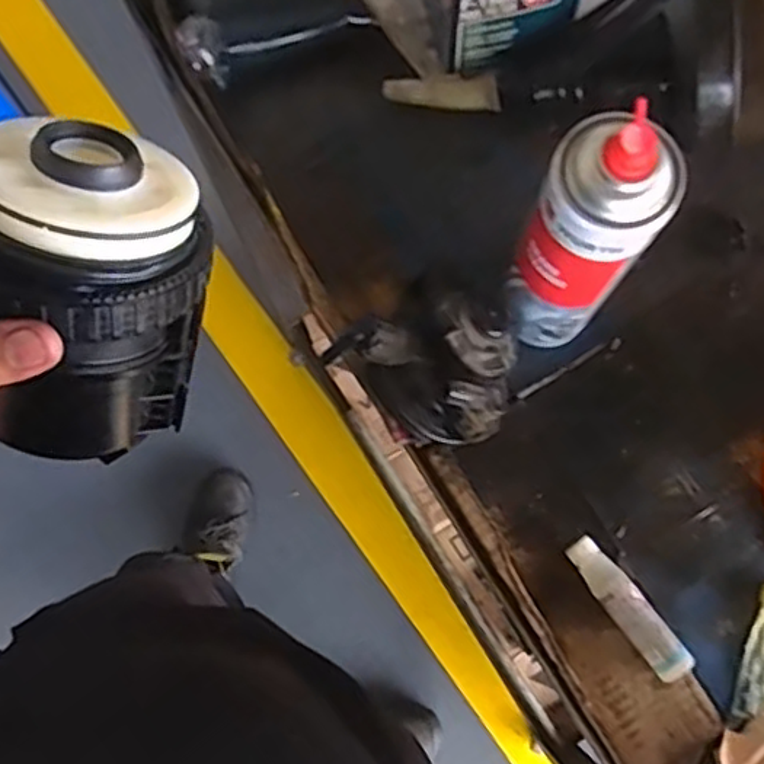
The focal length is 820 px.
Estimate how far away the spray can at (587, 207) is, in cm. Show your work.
Endpoints: (671, 135), (515, 330)
Real size ~ 14.9 cm
Apparent size = sqrt((671 - 515)**2 + (330 - 135)**2) = 250 px
Distance from the camera = focal length * real size / apparent size = 820 * 14.9 / 250 = 48.9 cm
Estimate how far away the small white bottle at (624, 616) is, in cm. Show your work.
Endpoints: (575, 541), (683, 676)
Real size ~ 11.4 cm
Apparent size = sqrt((683 - 575)**2 + (676 - 541)**2) = 173 px
Distance from the camera = focal length * real size / apparent size = 820 * 11.4 / 173 = 54.0 cm
